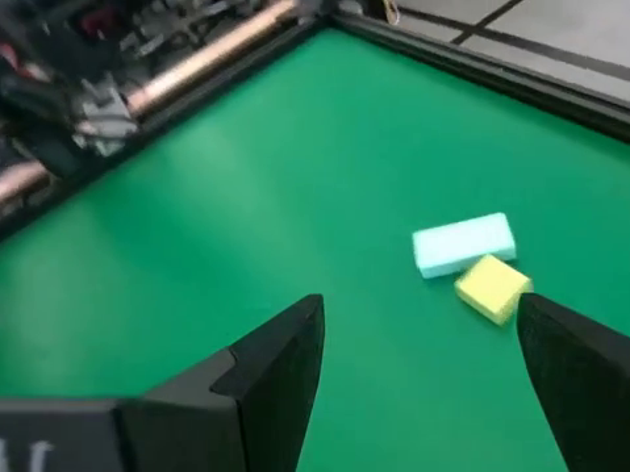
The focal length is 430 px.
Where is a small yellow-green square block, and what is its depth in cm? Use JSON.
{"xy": [491, 287], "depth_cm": 24.6}
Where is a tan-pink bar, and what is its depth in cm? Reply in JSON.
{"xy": [261, 24], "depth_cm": 59.7}
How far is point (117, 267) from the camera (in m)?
0.384
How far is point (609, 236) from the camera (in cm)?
25.9
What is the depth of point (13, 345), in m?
0.363
